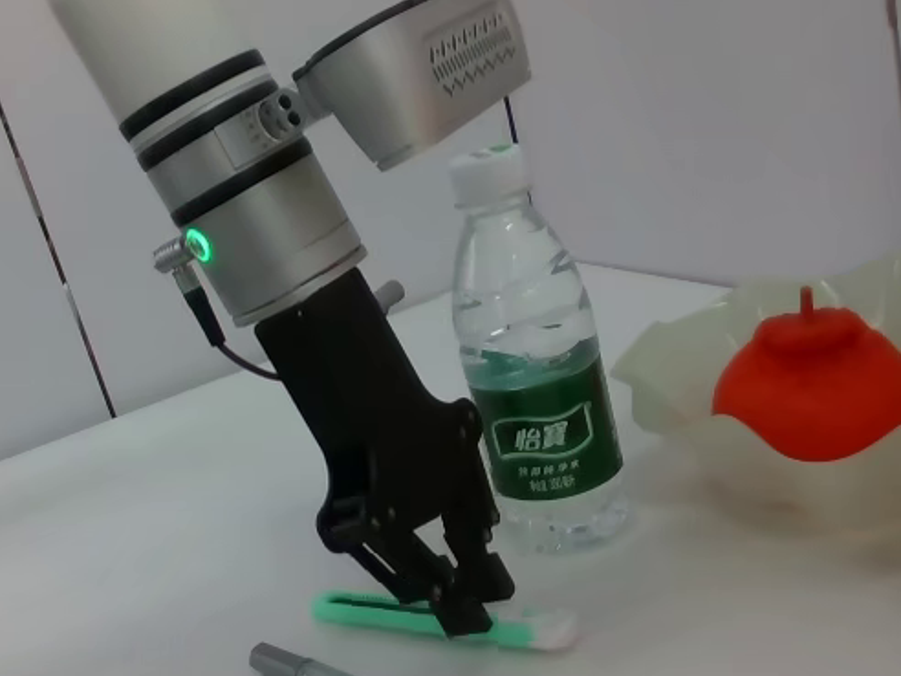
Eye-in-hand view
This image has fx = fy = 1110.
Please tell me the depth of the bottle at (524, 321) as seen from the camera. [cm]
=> I'd say 45.8 cm.
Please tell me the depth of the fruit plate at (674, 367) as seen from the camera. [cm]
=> I'd say 54.9 cm.
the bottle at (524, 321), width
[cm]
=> 5.8 cm
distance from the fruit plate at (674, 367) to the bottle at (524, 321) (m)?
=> I get 0.129 m.
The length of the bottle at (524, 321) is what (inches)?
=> I'd put the bottle at (524, 321) at 7.1 in.
